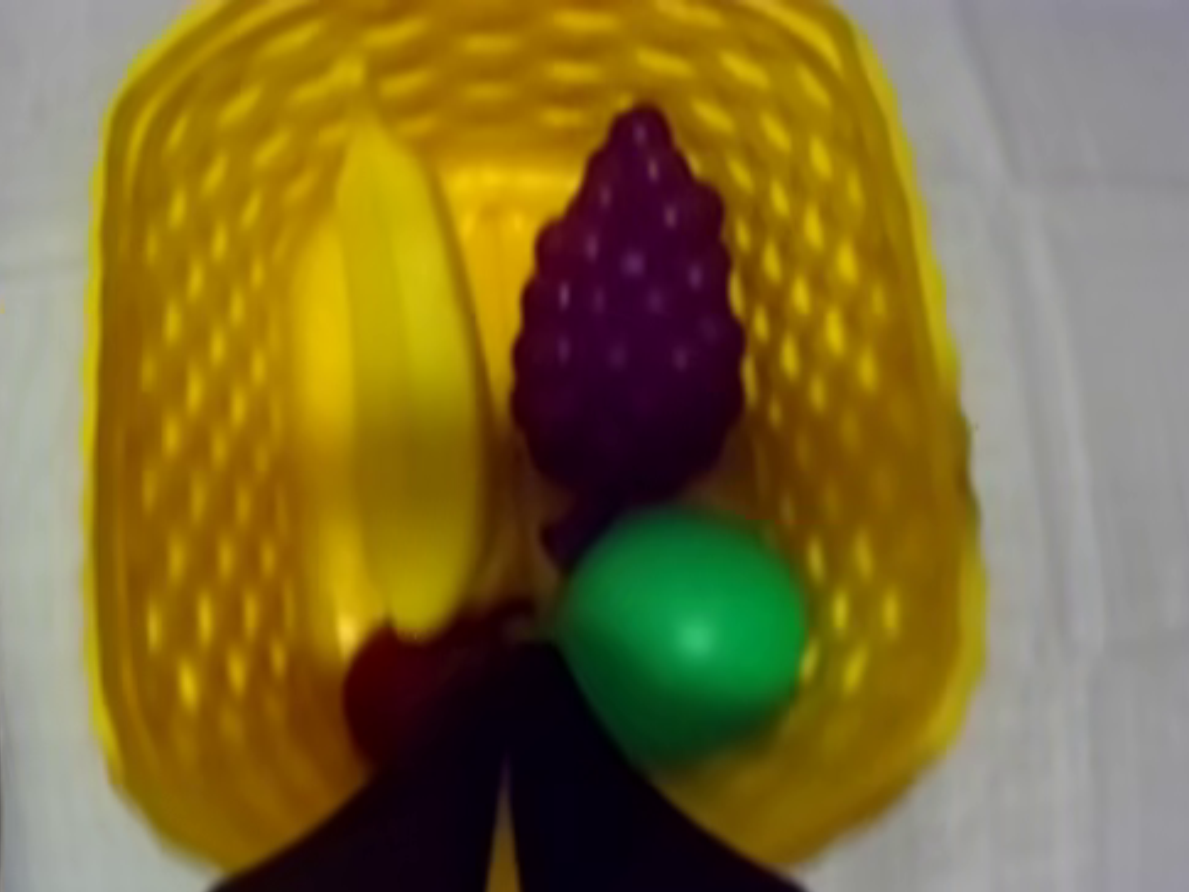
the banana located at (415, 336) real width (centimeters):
3.7
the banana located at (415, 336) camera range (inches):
10.2
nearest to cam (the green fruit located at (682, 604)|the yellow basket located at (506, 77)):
green fruit
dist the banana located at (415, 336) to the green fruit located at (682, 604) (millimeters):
104
